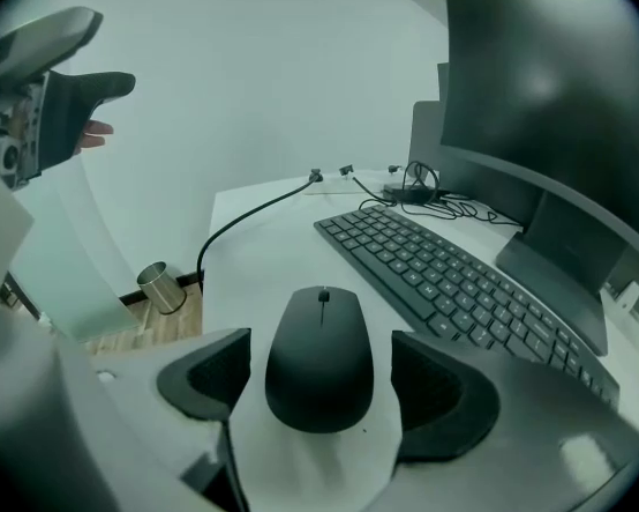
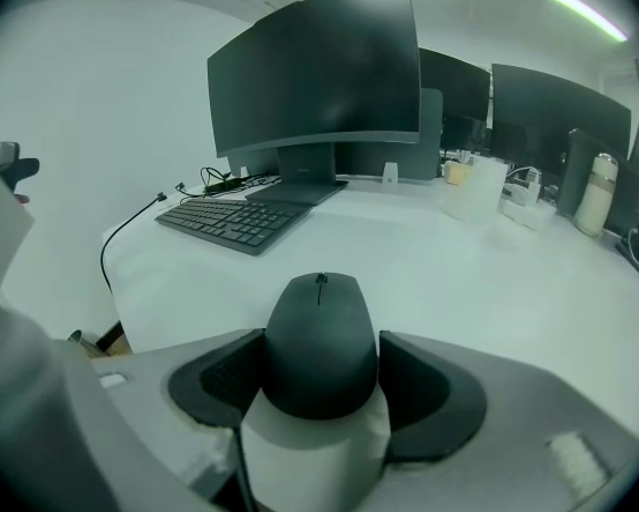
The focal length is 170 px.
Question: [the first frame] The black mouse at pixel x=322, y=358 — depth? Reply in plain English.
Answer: The black mouse at pixel x=322, y=358 lies at roughly 8.5 centimetres from the camera.

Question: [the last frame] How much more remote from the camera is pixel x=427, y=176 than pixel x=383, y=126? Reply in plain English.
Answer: Pixel x=427, y=176 is more remote from the camera than pixel x=383, y=126 by 16.5 centimetres.

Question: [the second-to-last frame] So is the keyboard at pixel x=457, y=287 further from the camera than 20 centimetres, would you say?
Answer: No

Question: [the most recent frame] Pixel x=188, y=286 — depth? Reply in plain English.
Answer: The z-distance from the camera to pixel x=188, y=286 is 16.7 centimetres.

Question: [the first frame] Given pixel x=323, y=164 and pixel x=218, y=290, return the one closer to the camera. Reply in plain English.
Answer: Looking at pixel x=323, y=164 and pixel x=218, y=290, the camera sits closer to pixel x=218, y=290.

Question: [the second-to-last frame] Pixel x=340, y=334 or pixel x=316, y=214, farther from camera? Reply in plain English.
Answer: Checking pixel x=340, y=334 against pixel x=316, y=214, the farther from the camera turns out to be pixel x=316, y=214.

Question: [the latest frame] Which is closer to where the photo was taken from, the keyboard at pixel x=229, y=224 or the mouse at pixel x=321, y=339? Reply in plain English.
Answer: Between the keyboard at pixel x=229, y=224 and the mouse at pixel x=321, y=339, the lens is nearest to the mouse.

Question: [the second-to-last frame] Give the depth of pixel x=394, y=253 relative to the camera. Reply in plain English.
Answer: The range from the camera to pixel x=394, y=253 is 18.4 centimetres.

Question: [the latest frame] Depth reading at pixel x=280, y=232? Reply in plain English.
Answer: The camera is separated from pixel x=280, y=232 by 22.3 centimetres.

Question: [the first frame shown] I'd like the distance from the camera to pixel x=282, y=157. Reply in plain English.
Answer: Pixel x=282, y=157 sits 103.8 centimetres from the camera.

